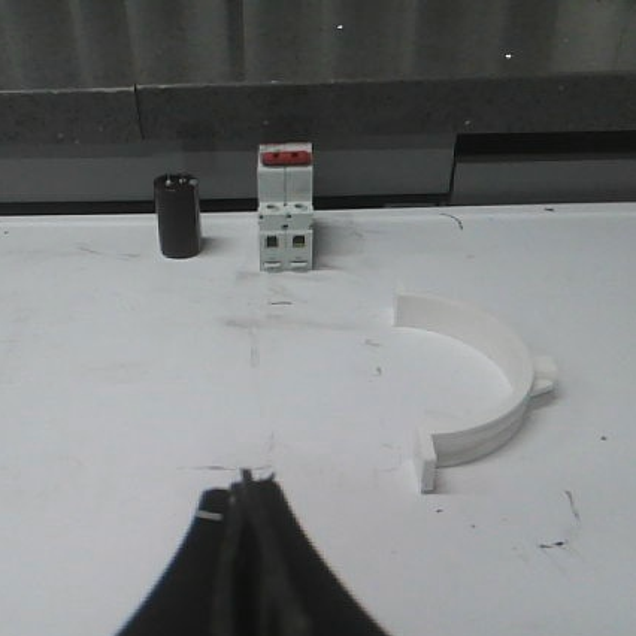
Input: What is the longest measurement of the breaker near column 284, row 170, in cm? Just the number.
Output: 8.0
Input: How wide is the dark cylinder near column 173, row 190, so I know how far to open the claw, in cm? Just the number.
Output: 2.8
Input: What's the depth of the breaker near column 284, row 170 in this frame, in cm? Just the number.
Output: 46.4
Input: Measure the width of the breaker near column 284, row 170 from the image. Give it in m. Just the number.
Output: 0.034
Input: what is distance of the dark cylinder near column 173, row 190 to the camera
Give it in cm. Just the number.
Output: 48.7
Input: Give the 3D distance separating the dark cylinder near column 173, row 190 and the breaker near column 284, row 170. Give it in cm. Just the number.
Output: 7.6
